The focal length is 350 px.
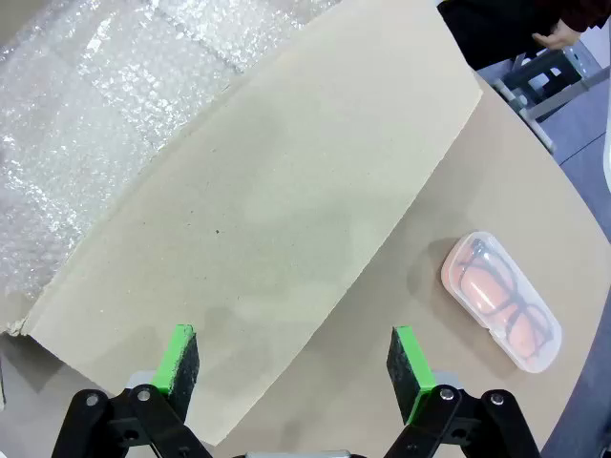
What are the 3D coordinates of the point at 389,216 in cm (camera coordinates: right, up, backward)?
(5.2, 1.3, -21.3)

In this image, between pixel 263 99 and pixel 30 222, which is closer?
pixel 263 99

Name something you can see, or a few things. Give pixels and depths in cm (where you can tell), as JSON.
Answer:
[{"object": "translucent pink oblong glasses case", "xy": [501, 301]}, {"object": "tan table", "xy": [496, 181], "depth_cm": 29.6}]

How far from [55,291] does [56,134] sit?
0.519 feet

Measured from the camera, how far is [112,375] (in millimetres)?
138

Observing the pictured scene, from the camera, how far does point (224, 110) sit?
0.146 meters

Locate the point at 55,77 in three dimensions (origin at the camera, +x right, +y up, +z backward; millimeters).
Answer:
(-208, 132, -213)

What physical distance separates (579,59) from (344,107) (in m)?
1.683

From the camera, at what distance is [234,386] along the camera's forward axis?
0.590ft

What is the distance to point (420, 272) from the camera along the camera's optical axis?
0.881 feet

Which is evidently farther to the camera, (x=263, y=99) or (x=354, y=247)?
(x=354, y=247)

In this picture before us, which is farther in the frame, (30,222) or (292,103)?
(30,222)

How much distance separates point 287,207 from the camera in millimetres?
174

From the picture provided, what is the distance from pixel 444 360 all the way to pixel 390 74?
0.745ft

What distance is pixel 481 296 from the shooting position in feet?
0.915

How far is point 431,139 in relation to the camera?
22.2 centimetres

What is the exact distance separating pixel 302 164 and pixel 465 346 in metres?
0.219

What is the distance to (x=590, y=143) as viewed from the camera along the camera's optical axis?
1.493 metres
